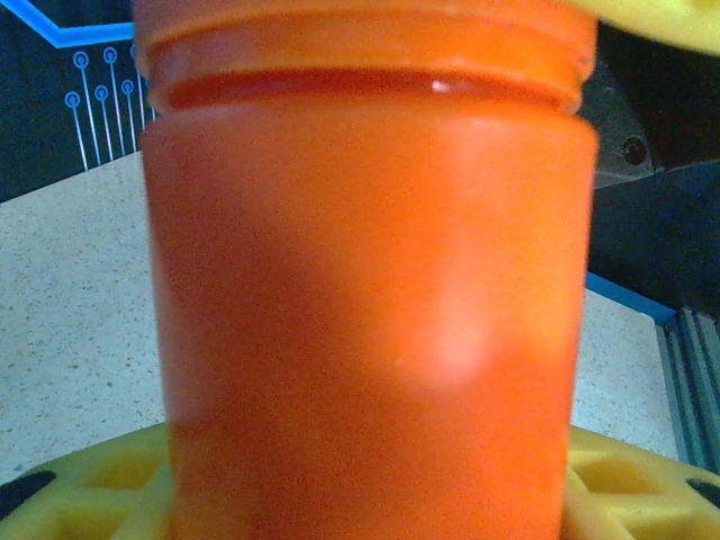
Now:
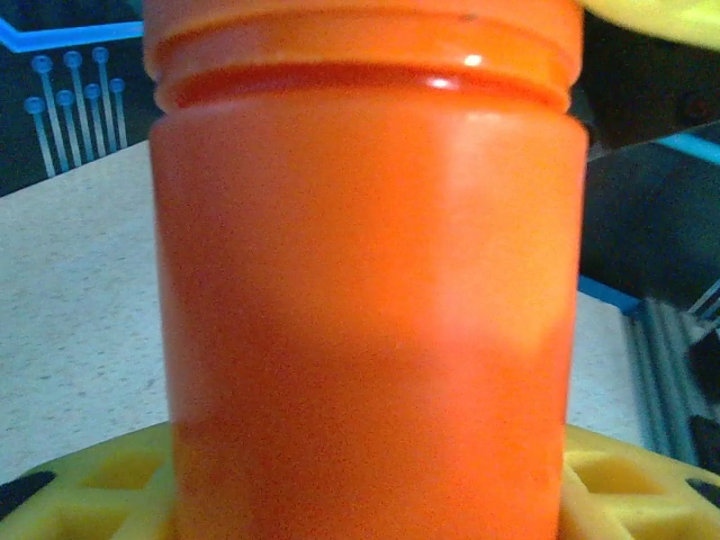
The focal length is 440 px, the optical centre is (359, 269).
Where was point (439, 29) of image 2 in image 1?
moved
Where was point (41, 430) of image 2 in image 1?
[69, 418]
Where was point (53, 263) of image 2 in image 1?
[85, 255]
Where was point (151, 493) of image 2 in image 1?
on the gripper
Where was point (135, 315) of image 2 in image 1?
hidden
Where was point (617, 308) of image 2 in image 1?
[650, 318]
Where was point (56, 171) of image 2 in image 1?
[92, 164]
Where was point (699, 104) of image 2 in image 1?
moved
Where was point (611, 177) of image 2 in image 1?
[649, 182]
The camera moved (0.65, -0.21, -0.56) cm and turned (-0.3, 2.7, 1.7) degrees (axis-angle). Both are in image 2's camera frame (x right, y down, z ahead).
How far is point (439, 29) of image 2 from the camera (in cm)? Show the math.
Match in image 1: it moved, so can't triangulate
Depth by eye ≈ 4.2 cm
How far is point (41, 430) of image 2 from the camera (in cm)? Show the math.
Match in image 1: (69, 418)
Lens distortion: small
Without the rotation = (69, 418) rotated by (0.3, -2.7, -1.7) degrees = (44, 429)
Shift in x = 44 − 41 = 3 px, too small to triangulate
Depth by eye ≈ 29.9 cm
